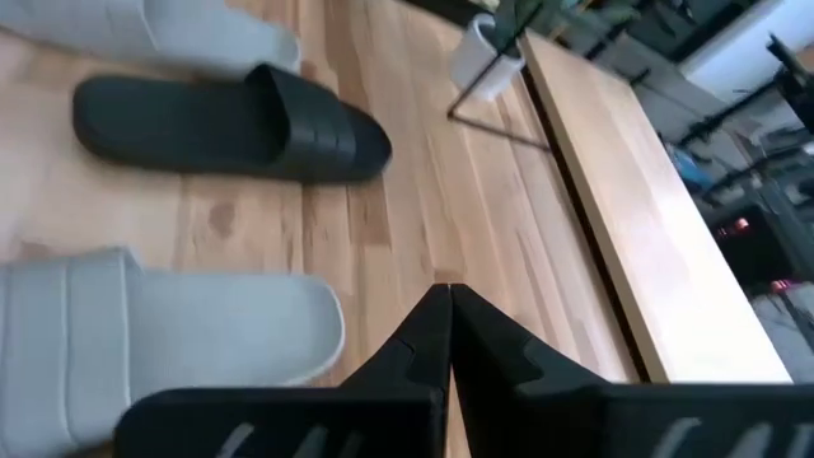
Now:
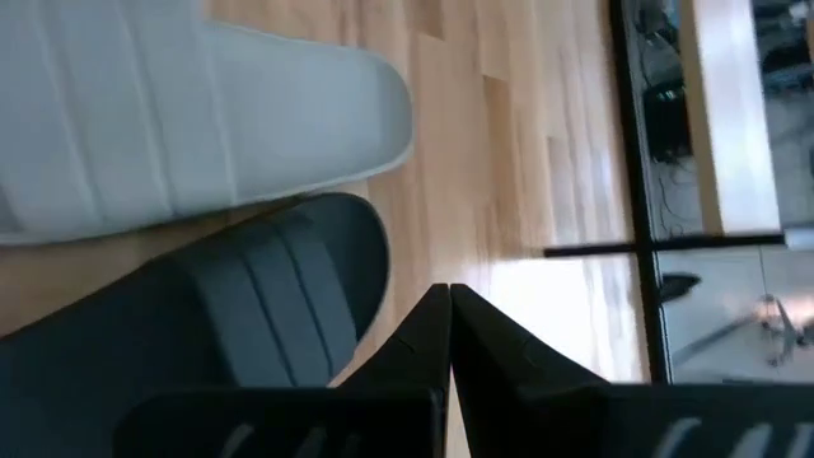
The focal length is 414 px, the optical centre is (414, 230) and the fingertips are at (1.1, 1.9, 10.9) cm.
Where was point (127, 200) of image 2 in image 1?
[30, 435]
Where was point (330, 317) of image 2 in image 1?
out of view
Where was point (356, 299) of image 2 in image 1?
out of view
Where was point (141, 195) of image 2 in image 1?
[44, 431]
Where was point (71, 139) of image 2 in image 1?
out of view
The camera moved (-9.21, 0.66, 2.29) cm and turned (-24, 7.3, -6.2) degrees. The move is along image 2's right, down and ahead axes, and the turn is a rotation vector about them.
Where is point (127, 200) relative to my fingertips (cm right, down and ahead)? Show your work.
Match in image 1: (30, 435)
Lens distortion: small
With the camera's turn undone = (30, 435) rotated by (24, -7.3, 6.2) degrees = (-48, 215)
Shift in x = -48 - 127 = -175 px
Pixels from centre = -48 - 414 = -462 px
Depth = (focal length × move right - pixels from centre × move ahead) / shift = (414 × (-9.21) - (-462) × 2.29) / (-175) = (-3812.94 - (-1057.98)) / (-175) = -2754.96 / (-175) = 15.7 cm
Right of the camera = (x - centre x) × depth / focal length = (127 - 414) × 15.7 / 414 = -10.9 cm
Down from the camera = (y - centre y) × depth / focal length = (200 - 230) × 15.7 / 414 = -1.1 cm
From the fingertips = (right, down, depth) - fingertips = (-10.9, -1.1, 15.7) - (1.1, 1.9, 10.9) = (-12.0, -3.0, 4.8) cm
Between the fingers? no
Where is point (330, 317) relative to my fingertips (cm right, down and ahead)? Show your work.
Match in image 1: out of view, so can't triangulate
Estimated depth ≈ 20.4 cm
Right of the camera = (x - centre x) × depth / focal length = (330 - 414) × 20.4 / 414 = -4.1 cm
Down from the camera = (y - centre y) × depth / focal length = (317 - 230) × 20.4 / 414 = 4.3 cm
From the fingertips = (right, down, depth) - fingertips = (-4.1, 4.3, 20.4) - (1.1, 1.9, 10.9) = (-5.2, 2.4, 9.5) cm
Between the fingers? no
